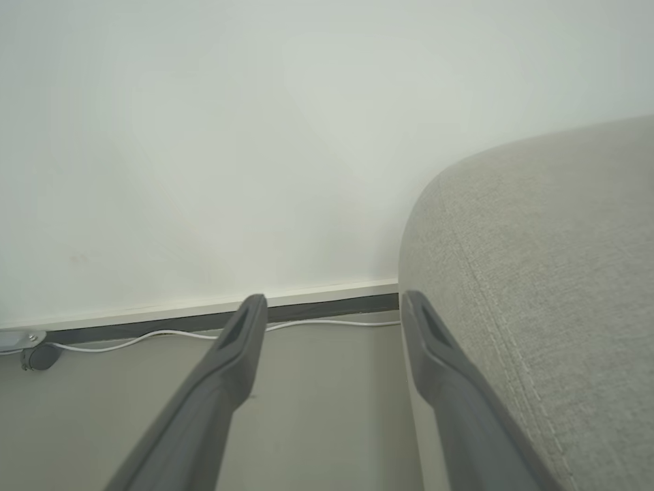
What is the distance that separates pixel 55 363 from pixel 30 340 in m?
0.068

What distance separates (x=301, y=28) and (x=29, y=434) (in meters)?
0.786

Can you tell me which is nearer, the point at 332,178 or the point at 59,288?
the point at 332,178

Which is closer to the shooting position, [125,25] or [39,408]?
[125,25]

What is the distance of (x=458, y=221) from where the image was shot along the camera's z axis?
244mm

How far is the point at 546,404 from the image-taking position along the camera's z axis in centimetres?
12.3

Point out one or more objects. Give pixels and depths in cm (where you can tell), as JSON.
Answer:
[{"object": "white cable", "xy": [168, 332]}, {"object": "seat", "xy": [575, 286], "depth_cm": 15.1}, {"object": "white wall", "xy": [166, 137], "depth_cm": 46.7}]

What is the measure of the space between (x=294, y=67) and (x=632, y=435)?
1.428 ft

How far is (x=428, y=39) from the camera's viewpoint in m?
0.388

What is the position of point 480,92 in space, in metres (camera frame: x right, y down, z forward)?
(0.186, -0.185, 0.418)

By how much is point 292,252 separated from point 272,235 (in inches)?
1.82

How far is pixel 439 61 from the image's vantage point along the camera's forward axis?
15.79 inches

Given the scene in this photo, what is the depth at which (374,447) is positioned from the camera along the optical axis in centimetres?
43.4

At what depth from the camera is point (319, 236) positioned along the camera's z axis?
21.87 inches

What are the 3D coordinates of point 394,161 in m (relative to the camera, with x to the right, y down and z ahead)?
(0.093, -0.116, 0.474)

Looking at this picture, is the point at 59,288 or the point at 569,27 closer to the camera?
the point at 569,27

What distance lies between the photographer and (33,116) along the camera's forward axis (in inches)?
17.96

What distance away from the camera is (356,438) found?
0.449 metres
